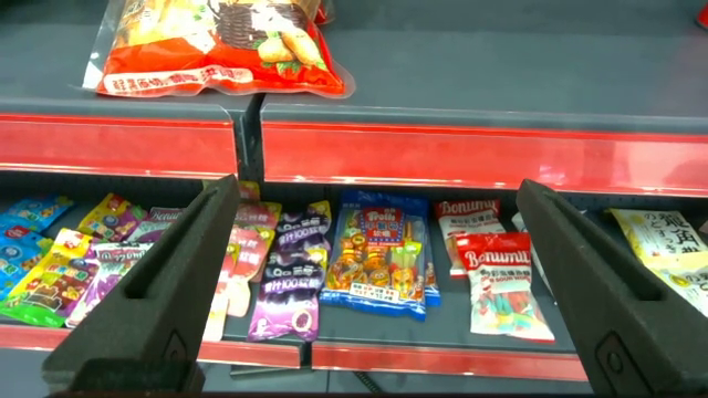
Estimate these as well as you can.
The blue packet at <381, 254> is more remote from the camera than the surface at <155, 280> by 40.9 cm.
The z-distance from the camera to the snack bag at <221, 44> is 24.3 cm.
The photo places the grey shelf at <465, 66> at a depth of 28.5 cm.
The direct distance between the blue packet at <381, 254> and the snack bag at <221, 44> works out to 33.1 cm.
